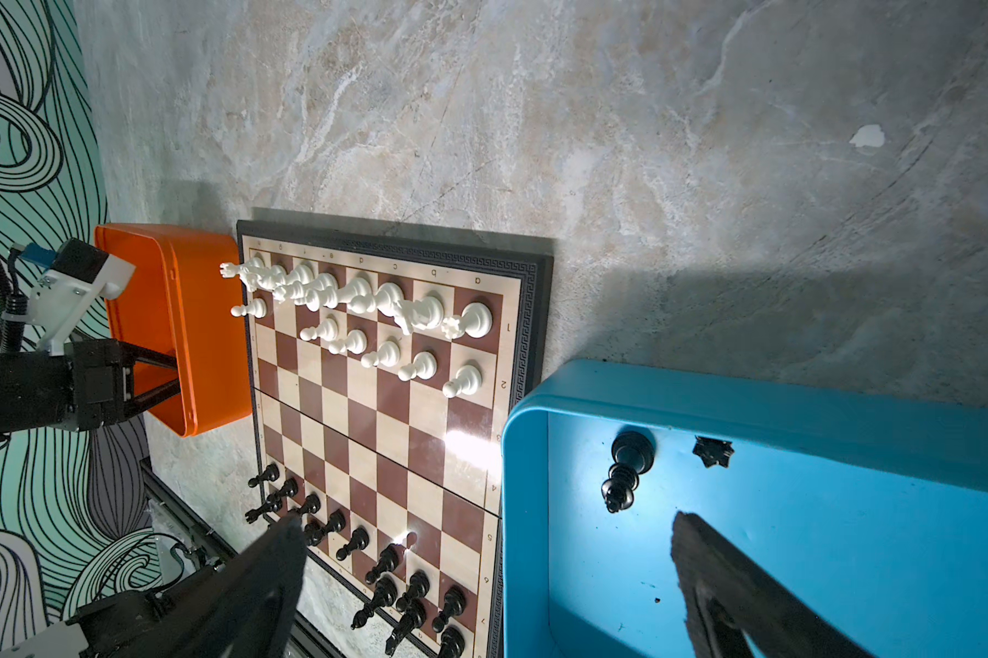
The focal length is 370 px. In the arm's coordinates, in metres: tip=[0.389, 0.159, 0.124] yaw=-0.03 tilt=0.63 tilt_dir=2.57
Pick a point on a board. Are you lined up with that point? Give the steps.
Board: at (392, 451)
Going straight down, the gripper lands at: (601, 394)
Gap right in the picture ≈ -0.140 m
Gap up in the picture ≈ -0.060 m
Picture right, in the arm's axes = (cos(yaw), sin(yaw)) = (cos(-0.03), sin(-0.03)) = (1.000, -0.030)
Picture up, in the arm's axes = (-sin(yaw), cos(yaw)) = (0.030, 1.000)
Move = gap right * picture right + gap up * picture up = -0.140 * (1.000, -0.030) + (-0.060) * (0.030, 1.000) = (-0.142, -0.056) m
Goal = tip + move = (0.389, 0.159) + (-0.142, -0.056) = (0.247, 0.103) m
Length of the move = sqrt((-0.142)^2 + (-0.056)^2) = 0.153 m
Lined up (within 0.02 m)? 0.153 >= 0.02, so no
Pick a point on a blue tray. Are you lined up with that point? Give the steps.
Blue tray: at (853, 497)
Going straight down, the gripper lands at: (601, 394)
Gap right in the picture ≈ 0.098 m
Gap up in the picture ≈ -0.021 m
Picture right, in the arm's axes = (cos(yaw), sin(yaw)) = (cos(-0.03), sin(-0.03)) = (1.000, -0.030)
Picture up, in the arm's axes = (-sin(yaw), cos(yaw)) = (0.030, 1.000)
Move = gap right * picture right + gap up * picture up = 0.098 * (1.000, -0.030) + (-0.021) * (0.030, 1.000) = (0.097, -0.024) m
Goal = tip + move = (0.389, 0.159) + (0.097, -0.024) = (0.486, 0.135) m
Length of the move = sqrt(0.097^2 + (-0.024)^2) = 0.100 m
Lined up (within 0.02 m)? 0.100 >= 0.02, so no
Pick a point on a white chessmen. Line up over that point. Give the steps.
White chessmen: at (472, 323)
Going straight down, the gripper lands at: (601, 394)
Gap right in the picture ≈ -0.062 m
Gap up in the picture ≈ 0.034 m
Picture right, in the arm's axes = (cos(yaw), sin(yaw)) = (cos(-0.03), sin(-0.03)) = (1.000, -0.030)
Picture up, in the arm's axes = (-sin(yaw), cos(yaw)) = (0.030, 1.000)
Move = gap right * picture right + gap up * picture up = -0.062 * (1.000, -0.030) + 0.034 * (0.030, 1.000) = (-0.061, 0.036) m
Goal = tip + move = (0.389, 0.159) + (-0.061, 0.036) = (0.328, 0.195) m
Length of the move = sqrt((-0.061)^2 + 0.036^2) = 0.071 m
Lined up before moving (within 0.02 m)? 0.071 >= 0.02, so no
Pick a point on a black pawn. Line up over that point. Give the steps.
Black pawn: at (359, 538)
Going straight down, the gripper lands at: (601, 394)
Gap right in the picture ≈ -0.180 m
Gap up in the picture ≈ -0.139 m
Picture right, in the arm's axes = (cos(yaw), sin(yaw)) = (cos(-0.03), sin(-0.03)) = (1.000, -0.030)
Picture up, in the arm's axes = (-sin(yaw), cos(yaw)) = (0.030, 1.000)
Move = gap right * picture right + gap up * picture up = -0.180 * (1.000, -0.030) + (-0.139) * (0.030, 1.000) = (-0.184, -0.134) m
Goal = tip + move = (0.389, 0.159) + (-0.184, -0.134) = (0.205, 0.025) m
Length of the move = sqrt((-0.184)^2 + (-0.134)^2) = 0.228 m
Lined up before moving (within 0.02 m)? 0.228 >= 0.02, so no
